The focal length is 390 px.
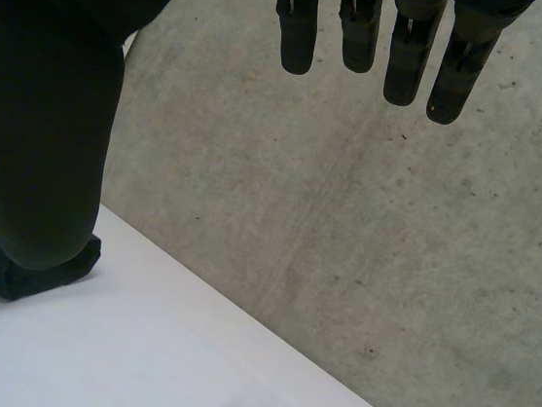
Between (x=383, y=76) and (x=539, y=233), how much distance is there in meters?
0.36

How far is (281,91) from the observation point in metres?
0.75

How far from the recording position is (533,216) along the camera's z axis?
0.57m

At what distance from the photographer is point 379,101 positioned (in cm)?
67.8

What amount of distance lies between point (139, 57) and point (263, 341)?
26.94 inches

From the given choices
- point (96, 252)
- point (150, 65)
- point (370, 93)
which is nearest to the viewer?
point (96, 252)

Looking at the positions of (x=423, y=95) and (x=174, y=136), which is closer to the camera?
(x=423, y=95)

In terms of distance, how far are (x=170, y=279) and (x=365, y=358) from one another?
1.219 ft

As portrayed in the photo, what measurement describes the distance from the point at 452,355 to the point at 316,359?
0.748ft

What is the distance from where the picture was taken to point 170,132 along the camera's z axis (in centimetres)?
84.4

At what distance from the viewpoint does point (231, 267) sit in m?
0.76

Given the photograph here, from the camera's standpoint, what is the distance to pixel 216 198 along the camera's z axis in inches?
31.00

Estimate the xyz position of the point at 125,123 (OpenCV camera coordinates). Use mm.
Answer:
(-337, -185, 897)

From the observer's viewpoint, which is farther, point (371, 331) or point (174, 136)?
point (174, 136)

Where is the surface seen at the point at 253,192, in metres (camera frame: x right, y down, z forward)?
(-0.034, -0.022, 0.756)

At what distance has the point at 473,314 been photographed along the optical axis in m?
0.59

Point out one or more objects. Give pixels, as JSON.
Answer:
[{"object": "black garment", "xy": [34, 270]}]

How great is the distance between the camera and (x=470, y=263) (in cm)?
60.1
